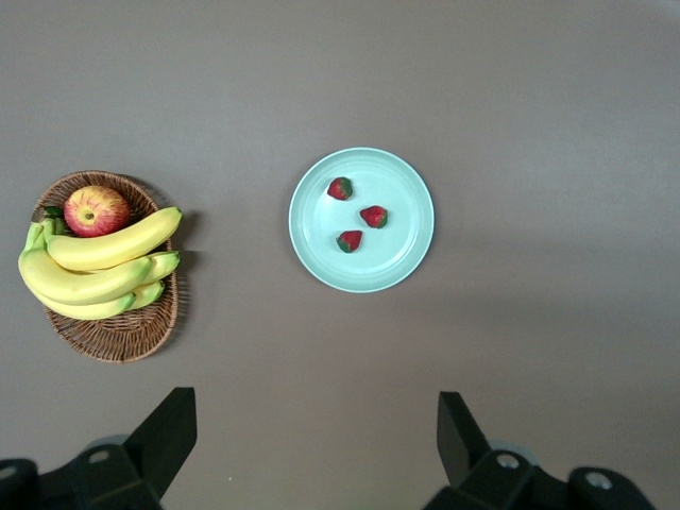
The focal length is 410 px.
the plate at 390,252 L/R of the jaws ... Right
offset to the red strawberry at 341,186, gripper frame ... 0.7 cm to the right / 12.5 cm up / 39.6 cm forward
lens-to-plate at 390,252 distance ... 58.5 cm
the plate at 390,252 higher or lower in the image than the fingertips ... Higher
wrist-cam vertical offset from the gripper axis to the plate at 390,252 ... 3.5 cm up
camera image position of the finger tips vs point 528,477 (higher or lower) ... Higher
